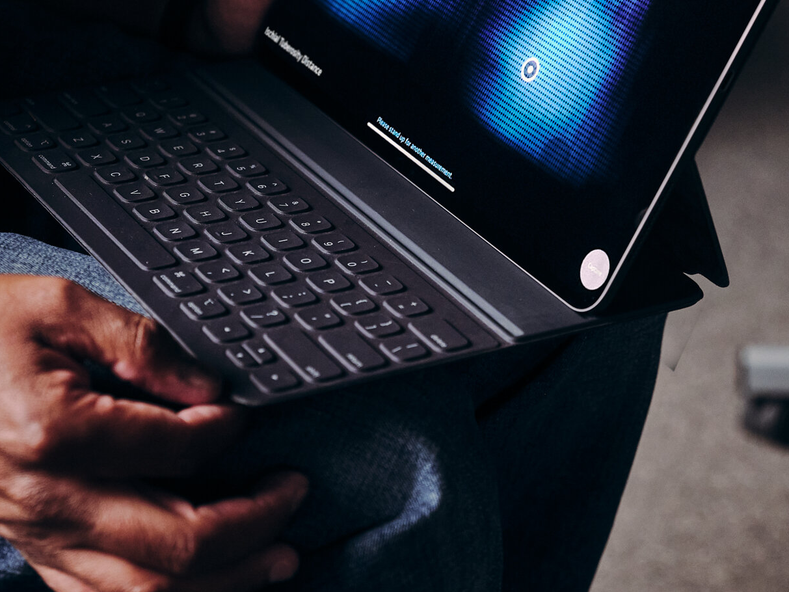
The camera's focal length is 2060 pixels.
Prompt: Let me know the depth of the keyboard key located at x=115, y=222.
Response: About 31.0 inches from the camera.

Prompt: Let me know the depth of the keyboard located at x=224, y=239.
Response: About 30.8 inches from the camera.

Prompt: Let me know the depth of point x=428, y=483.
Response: About 27.8 inches from the camera.

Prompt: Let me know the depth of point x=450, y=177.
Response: About 32.3 inches from the camera.

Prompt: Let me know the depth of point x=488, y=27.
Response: About 32.5 inches from the camera.

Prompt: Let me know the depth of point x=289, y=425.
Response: About 27.6 inches from the camera.

